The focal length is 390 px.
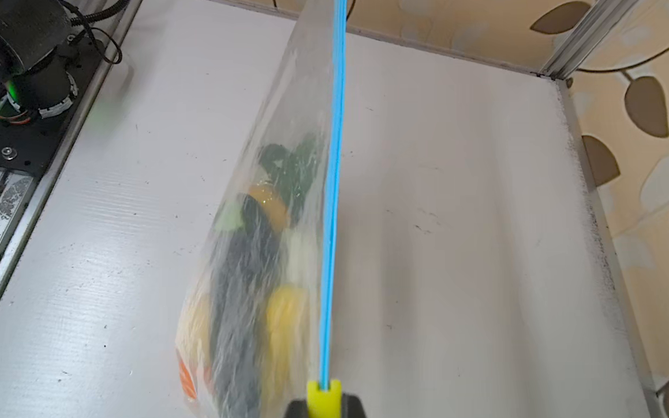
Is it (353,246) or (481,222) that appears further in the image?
(481,222)

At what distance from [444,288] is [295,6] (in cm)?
51.8

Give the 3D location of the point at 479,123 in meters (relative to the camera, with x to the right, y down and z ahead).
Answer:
(0.226, -0.125, 0.610)

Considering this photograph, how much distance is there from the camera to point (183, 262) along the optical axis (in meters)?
0.42

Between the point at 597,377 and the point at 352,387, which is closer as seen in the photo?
the point at 352,387

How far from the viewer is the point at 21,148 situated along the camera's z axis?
0.42 metres

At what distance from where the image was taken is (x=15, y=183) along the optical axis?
1.351ft

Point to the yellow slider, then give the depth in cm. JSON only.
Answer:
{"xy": [320, 401], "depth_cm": 9.2}

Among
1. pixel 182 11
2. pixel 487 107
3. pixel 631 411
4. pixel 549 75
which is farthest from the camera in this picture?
pixel 549 75

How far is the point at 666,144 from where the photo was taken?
1.730 feet

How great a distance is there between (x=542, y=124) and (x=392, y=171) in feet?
0.95

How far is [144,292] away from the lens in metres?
0.40

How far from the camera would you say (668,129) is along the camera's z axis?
52.8 cm

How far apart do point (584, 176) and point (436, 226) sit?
11.71 inches

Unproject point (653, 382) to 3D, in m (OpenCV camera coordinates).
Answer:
(0.394, 0.200, 0.497)

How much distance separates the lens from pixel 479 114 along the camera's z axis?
61.8 centimetres

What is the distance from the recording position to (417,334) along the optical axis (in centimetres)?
44.1

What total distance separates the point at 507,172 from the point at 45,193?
0.59 metres
